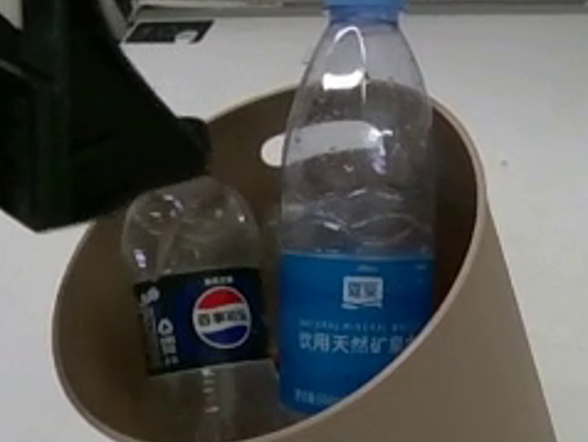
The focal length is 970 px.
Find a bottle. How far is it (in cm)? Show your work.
Location: (357, 235)
Endpoints: (283, 184), (434, 186)
Apparent size = sqrt((434 - 283)^2 + (186 - 184)^2) = 151 px
Actual size ≈ 6.0 cm
Distance = focal length * actual size / apparent size = 970 * 6.0 / 151 = 38.5 cm
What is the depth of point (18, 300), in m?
0.84
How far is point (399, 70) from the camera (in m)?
0.38
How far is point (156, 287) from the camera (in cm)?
41.3
